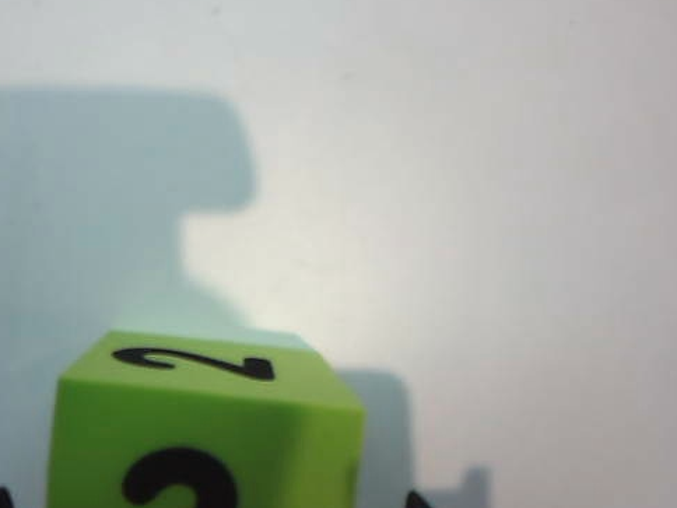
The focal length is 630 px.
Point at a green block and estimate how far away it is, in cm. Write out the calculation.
Pixel: (204, 465)
Endpoints: (51, 460), (353, 487)
Apparent size = √((353 − 51)² + (487 − 460)²) = 303 px
Actual size ≈ 4.6 cm
Depth = focal length × actual size / apparent size = 630 × 4.6 / 303 = 9.6 cm
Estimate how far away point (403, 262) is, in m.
0.149
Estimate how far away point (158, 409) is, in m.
0.095
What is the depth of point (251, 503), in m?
0.098
